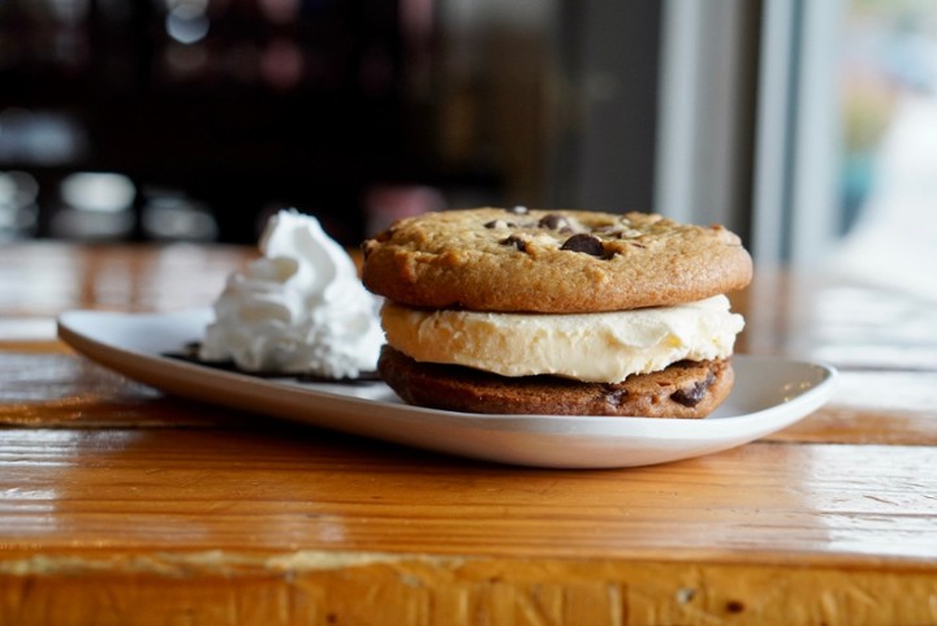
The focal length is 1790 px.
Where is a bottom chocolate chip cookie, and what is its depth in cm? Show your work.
Pixel: (557, 391)
Opposite edges: (383, 378), (726, 396)
Size in pixels = sqrt((726 - 383)^2 + (396 - 378)^2) = 343 px
Physical size ≈ 8.0 cm
Depth = focal length * physical size / size in pixels = 1790 * 8.0 / 343 = 41.7 cm
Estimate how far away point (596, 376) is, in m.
0.412
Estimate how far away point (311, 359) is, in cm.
50.4
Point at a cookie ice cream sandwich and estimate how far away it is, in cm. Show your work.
Pixel: (558, 311)
Opposite edges: (366, 285), (743, 322)
Size in pixels = sqrt((743 - 366)^2 + (322 - 285)^2) = 379 px
Physical size ≈ 8.8 cm
Depth = focal length * physical size / size in pixels = 1790 * 8.8 / 379 = 41.6 cm
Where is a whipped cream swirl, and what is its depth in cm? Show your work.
Pixel: (297, 307)
Opposite edges: (215, 302), (376, 313)
Size in pixels = sqrt((376 - 215)^2 + (313 - 302)^2) = 161 px
Physical size ≈ 4.6 cm
Depth = focal length * physical size / size in pixels = 1790 * 4.6 / 161 = 51.1 cm
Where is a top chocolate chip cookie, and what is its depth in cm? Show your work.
Pixel: (551, 262)
Opposite edges: (366, 259), (751, 264)
Size in pixels = sqrt((751 - 366)^2 + (264 - 259)^2) = 385 px
Physical size ≈ 9.0 cm
Depth = focal length * physical size / size in pixels = 1790 * 9.0 / 385 = 41.8 cm
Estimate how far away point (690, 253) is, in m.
0.426
